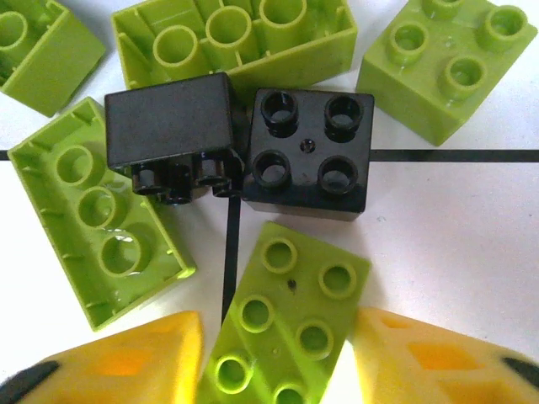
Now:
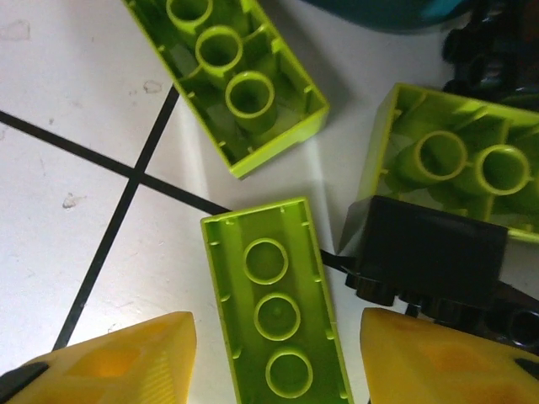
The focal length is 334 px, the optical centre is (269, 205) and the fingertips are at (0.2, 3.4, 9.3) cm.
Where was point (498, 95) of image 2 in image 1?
out of view
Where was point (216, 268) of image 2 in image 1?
[31, 189]
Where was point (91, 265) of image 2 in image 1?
out of view
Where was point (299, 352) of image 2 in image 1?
[123, 233]
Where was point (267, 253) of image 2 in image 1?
[78, 160]
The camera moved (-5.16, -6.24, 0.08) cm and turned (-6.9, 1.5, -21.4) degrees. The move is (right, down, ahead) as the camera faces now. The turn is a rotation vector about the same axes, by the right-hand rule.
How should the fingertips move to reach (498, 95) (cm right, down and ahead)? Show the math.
Same point in image 1: out of view, so can't triangulate
Estimated depth ≈ 8.3 cm
Right of the camera = (x - centre x) * depth / focal length = (498 - 269) * 8.3 / 334 = 5.7 cm
Down from the camera = (y - centre y) * depth / focal length = (95 - 205) * 8.3 / 334 = -2.7 cm
Offset = (right, down, depth) - fingertips = (5.7, -2.7, 8.3) - (0.2, 3.4, 9.3) = (5.5, -6.1, -1.0) cm
Would the fingertips close on that exact spot? no
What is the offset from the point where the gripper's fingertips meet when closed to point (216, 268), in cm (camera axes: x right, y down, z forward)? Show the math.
Same point in image 1: (31, 189)
Lens distortion: small
Without the rotation = (31, 189) rotated by (6.9, -1.5, 21.4) degrees = (42, 56)
Disparity in y = 56 - 268 = -212 px
Pixels from centre = 56 - 205 = -149 px
Depth = (focal length * move down - pixels from centre * move ahead) / disparity = (334 * (-6.24) - (-149) * 0.08) / (-212) = (-2084.16 - (-11.92)) / (-212) = -2072.24 / (-212) = 9.8 cm
Right of the camera = (x - centre x) * depth / focal length = (216 - 269) * 9.8 / 334 = -1.6 cm
Down from the camera = (y - centre y) * depth / focal length = (268 - 205) * 9.8 / 334 = 1.8 cm
Offset = (right, down, depth) - fingertips = (-1.6, 1.8, 9.8) - (0.2, 3.4, 9.3) = (-1.8, -1.6, 0.5) cm
Would the fingertips close on that exact spot? maybe
